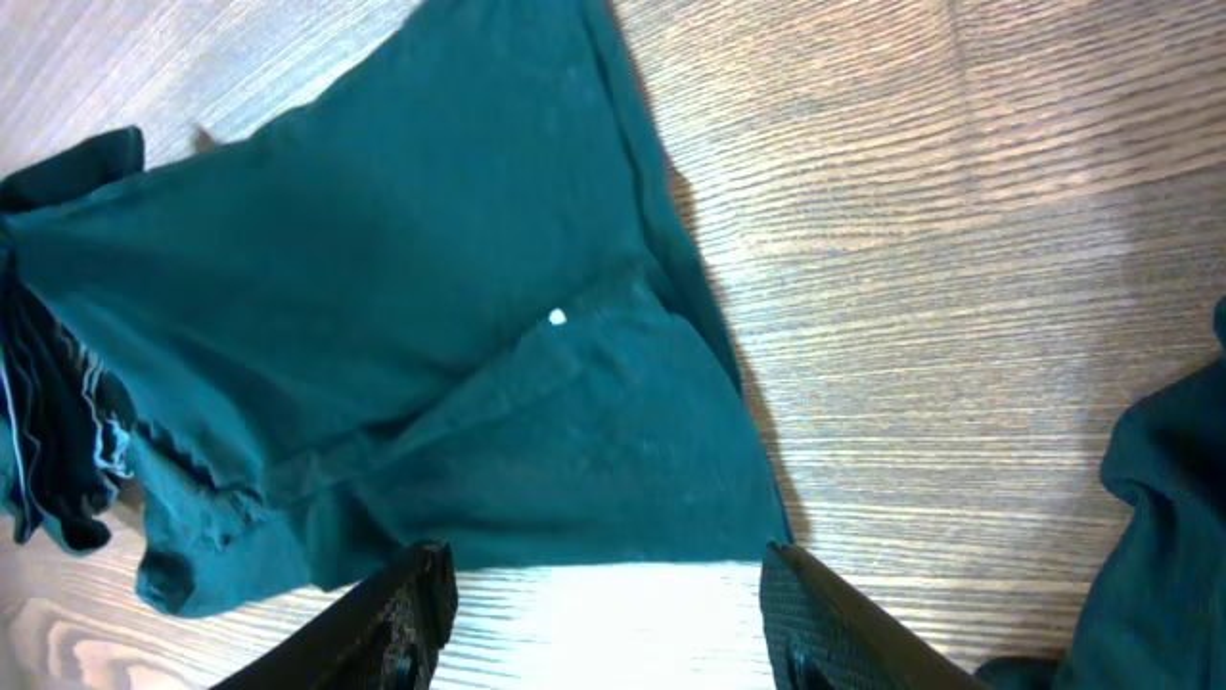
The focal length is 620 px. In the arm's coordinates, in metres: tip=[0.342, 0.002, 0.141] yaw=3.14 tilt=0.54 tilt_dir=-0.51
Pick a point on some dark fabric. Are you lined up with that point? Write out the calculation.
Dark fabric: pixel (1152, 625)
Where the gripper would land: (801, 374)
Error right in the picture ~ 0.102 m
Error up in the picture ~ -0.055 m
Picture right, in the arm's axes = (cos(yaw), sin(yaw)) = (cos(3.14), sin(3.14)) = (-1.000, 0.002)
Picture up, in the arm's axes = (-sin(yaw), cos(yaw)) = (-0.002, -1.000)
Move = error right * picture right + error up * picture up = 0.102 * (-1.000, 0.002) + (-0.055) * (-0.002, -1.000) = (-0.102, 0.055) m
New position = tip + move = (0.342, 0.002) + (-0.102, 0.055) = (0.240, 0.057) m
Distance to move = sqrt((-0.102)**2 + 0.055**2) = 0.116 m
Lined up (within 0.02 m)? 0.116 >= 0.02, so no
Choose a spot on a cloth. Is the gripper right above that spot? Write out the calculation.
Cloth: pixel (385, 298)
Where the gripper would land: (801, 374)
Error right in the picture ~ -0.211 m
Error up in the picture ~ 0.017 m
Picture right, in the arm's axes = (cos(yaw), sin(yaw)) = (cos(3.14), sin(3.14)) = (-1.000, 0.002)
Picture up, in the arm's axes = (-sin(yaw), cos(yaw)) = (-0.002, -1.000)
Move = error right * picture right + error up * picture up = -0.211 * (-1.000, 0.002) + 0.017 * (-0.002, -1.000) = (0.211, -0.017) m
New position = tip + move = (0.342, 0.002) + (0.211, -0.017) = (0.553, -0.015) m
Distance to move = sqrt(0.211**2 + (-0.017)**2) = 0.212 m
Lined up (within 0.02 m)? 0.212 >= 0.02, so no
